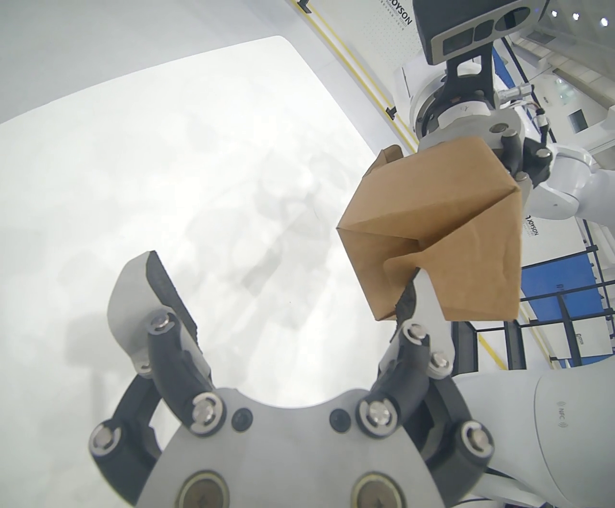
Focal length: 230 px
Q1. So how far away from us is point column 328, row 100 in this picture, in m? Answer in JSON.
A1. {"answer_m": 0.531}

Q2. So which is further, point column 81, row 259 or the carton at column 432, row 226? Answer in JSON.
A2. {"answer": "point column 81, row 259"}

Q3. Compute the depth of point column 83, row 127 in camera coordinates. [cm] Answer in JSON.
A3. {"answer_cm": 20.6}

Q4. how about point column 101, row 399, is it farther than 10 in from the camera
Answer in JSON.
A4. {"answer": false}

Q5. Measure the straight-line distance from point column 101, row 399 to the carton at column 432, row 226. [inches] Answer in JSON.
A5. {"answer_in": 9.9}

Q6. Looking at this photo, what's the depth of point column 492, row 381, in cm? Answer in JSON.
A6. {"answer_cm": 42.2}

